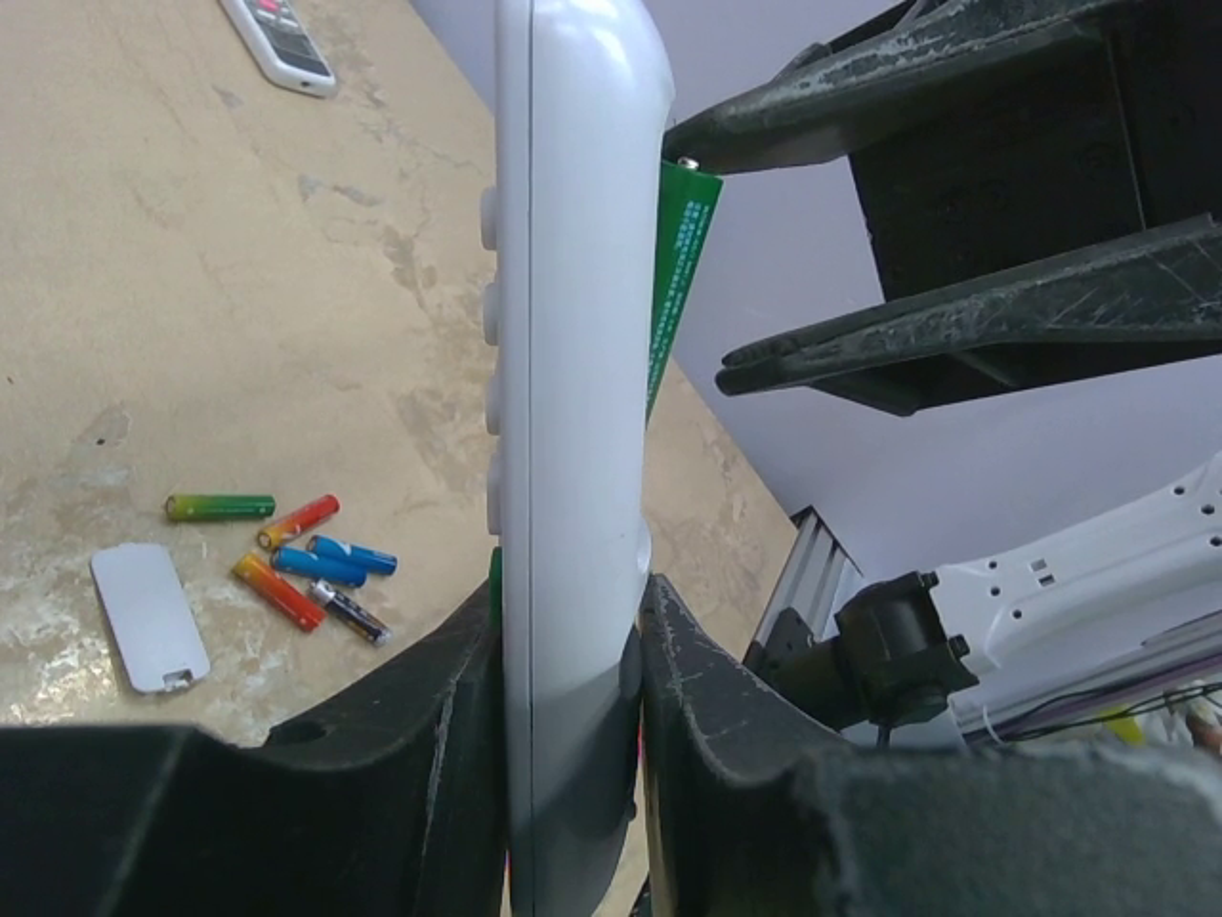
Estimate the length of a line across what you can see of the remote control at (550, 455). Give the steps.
Actual size ≈ 1.8 cm
Edge pixels: (496, 453), (643, 461)
Size in pixels = √((643 − 496)² + (461 − 453)²) = 147 px
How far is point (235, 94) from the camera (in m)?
0.479
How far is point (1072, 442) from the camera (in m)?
0.704
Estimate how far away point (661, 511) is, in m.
0.602
